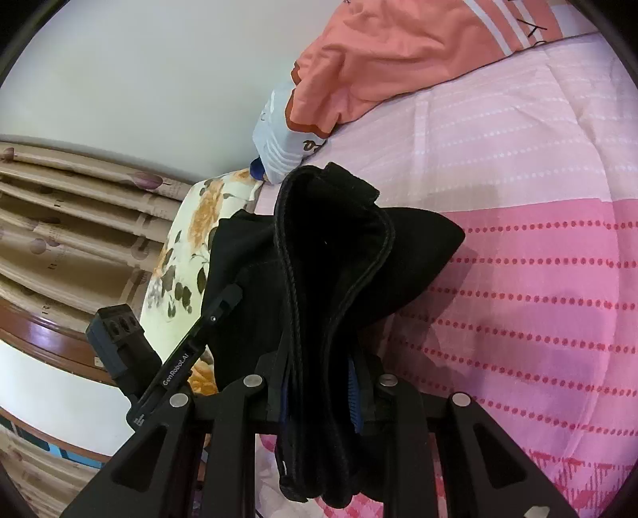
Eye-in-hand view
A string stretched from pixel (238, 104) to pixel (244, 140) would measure 14.7 cm.
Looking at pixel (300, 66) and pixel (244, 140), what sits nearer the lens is pixel (300, 66).
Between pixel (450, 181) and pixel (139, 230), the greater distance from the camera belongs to pixel (139, 230).
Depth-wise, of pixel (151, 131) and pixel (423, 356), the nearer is pixel (423, 356).
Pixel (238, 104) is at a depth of 43.8 cm.
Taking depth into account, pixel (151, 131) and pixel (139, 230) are 37.1 cm apart.
